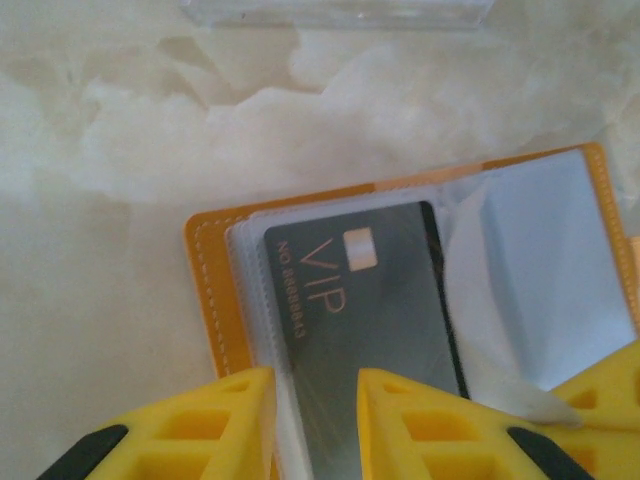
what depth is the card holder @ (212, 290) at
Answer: About 10.4 centimetres
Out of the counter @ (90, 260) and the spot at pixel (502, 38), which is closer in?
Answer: The counter @ (90, 260)
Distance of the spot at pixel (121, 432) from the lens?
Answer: About 6.2 centimetres
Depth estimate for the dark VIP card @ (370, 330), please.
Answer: About 10.7 centimetres
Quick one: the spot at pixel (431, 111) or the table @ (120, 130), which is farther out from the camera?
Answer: The spot at pixel (431, 111)
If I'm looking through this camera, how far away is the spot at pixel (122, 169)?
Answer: About 10.0 centimetres
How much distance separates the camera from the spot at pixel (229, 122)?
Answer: About 11.0 centimetres
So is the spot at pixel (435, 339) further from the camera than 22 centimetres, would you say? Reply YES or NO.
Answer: NO
